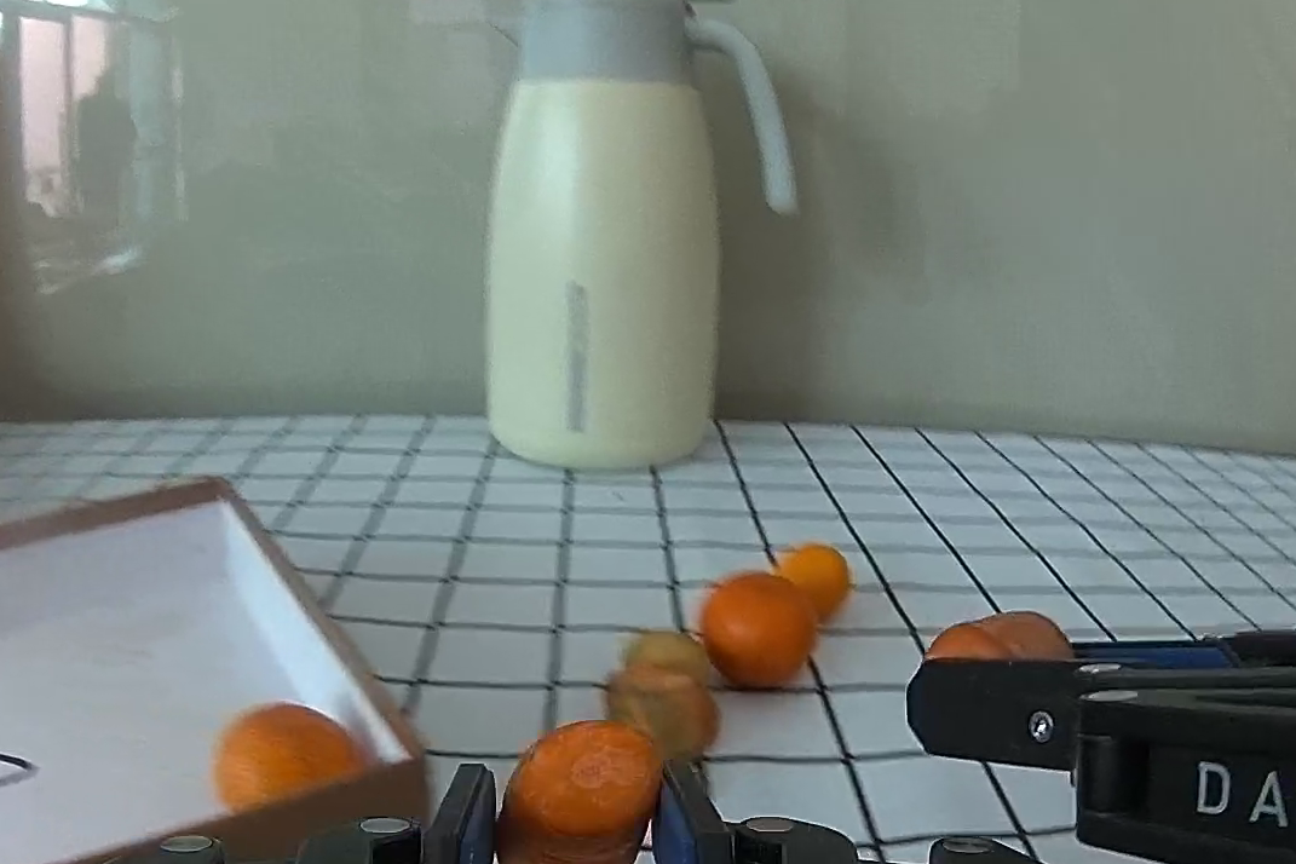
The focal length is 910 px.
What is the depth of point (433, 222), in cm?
57.9
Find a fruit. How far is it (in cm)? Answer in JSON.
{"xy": [760, 626], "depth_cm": 29.7}
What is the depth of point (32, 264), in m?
0.59
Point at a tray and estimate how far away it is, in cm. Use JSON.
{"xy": [7, 707], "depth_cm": 27.7}
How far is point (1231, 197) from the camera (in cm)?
53.5
